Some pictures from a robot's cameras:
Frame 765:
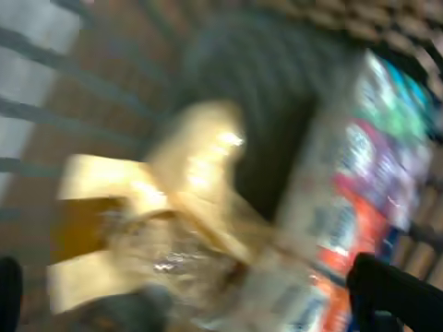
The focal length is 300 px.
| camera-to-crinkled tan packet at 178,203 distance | 9.9 inches |
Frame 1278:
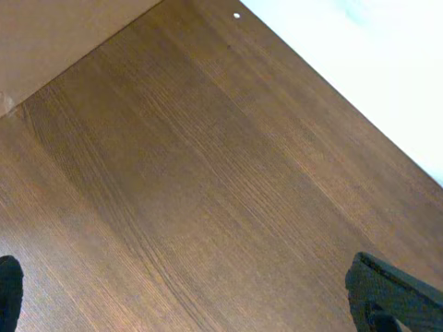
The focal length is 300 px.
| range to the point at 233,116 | 19.3 inches |
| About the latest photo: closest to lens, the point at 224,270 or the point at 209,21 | the point at 224,270 |
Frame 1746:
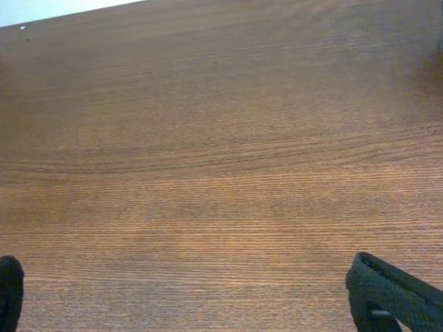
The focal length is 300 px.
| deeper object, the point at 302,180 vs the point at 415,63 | the point at 415,63 |
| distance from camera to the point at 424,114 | 11.3 inches |
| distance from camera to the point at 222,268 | 8.7 inches |
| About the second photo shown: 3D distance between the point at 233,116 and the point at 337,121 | 6.8 inches |
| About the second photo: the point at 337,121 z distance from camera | 20.0 inches |
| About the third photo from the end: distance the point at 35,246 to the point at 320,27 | 12.9 inches |
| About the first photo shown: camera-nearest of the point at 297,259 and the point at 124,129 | the point at 297,259 |
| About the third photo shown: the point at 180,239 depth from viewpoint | 9.5 inches |
